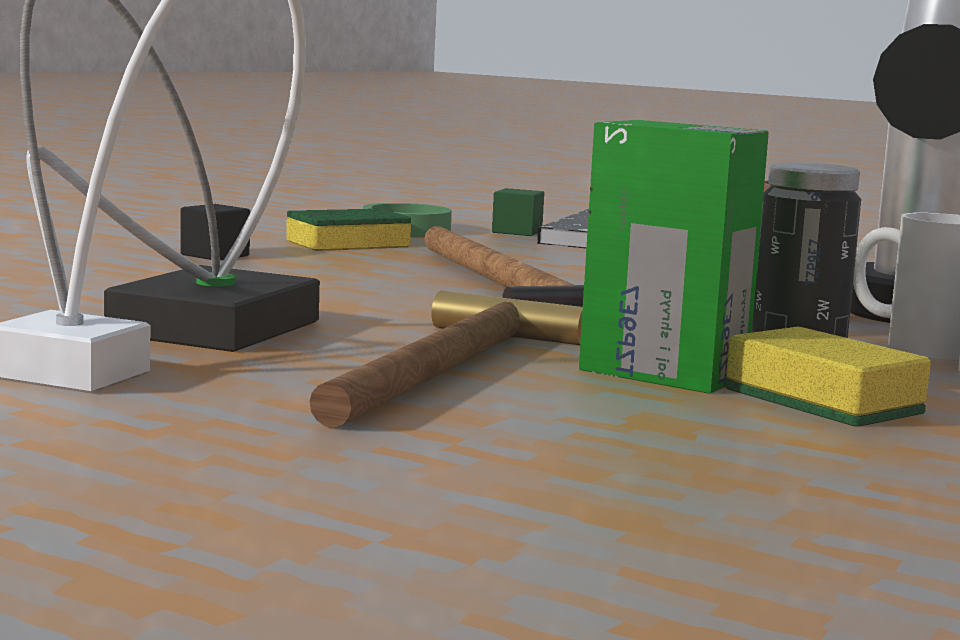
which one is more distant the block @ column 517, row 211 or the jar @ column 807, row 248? block
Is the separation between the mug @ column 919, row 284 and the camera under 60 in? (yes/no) Yes.
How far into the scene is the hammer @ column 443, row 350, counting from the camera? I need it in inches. 36.5
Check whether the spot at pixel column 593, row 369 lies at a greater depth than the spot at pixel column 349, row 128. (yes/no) No.
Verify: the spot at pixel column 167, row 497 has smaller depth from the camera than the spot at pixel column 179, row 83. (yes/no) Yes.
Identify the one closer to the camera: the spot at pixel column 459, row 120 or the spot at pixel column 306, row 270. spot at pixel column 306, row 270
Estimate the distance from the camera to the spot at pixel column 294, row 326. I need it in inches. 41.6
